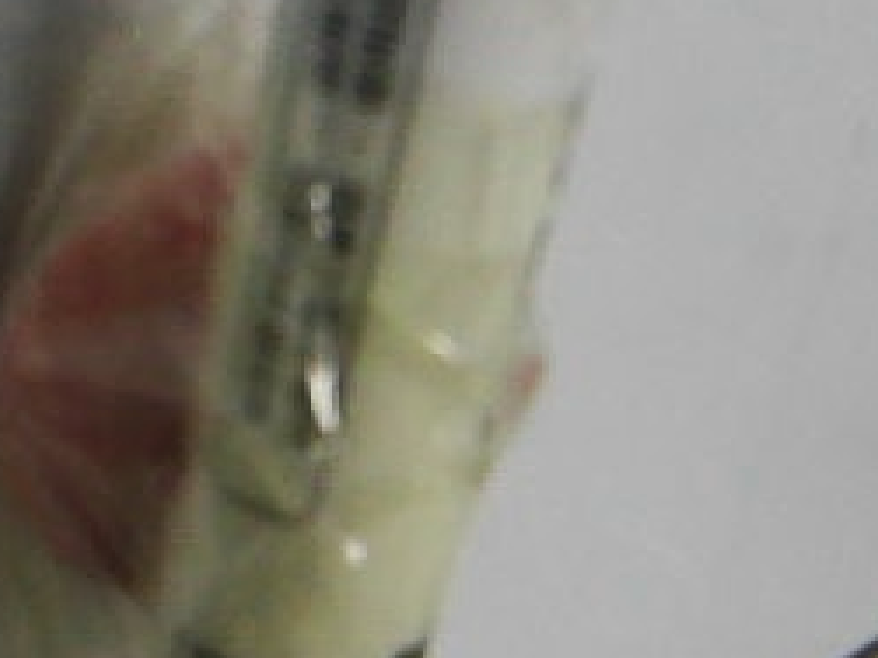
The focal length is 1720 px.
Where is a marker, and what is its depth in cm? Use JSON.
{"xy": [428, 50], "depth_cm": 7.1}
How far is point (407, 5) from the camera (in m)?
0.071
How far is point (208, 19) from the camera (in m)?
0.091
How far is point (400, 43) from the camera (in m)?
0.072
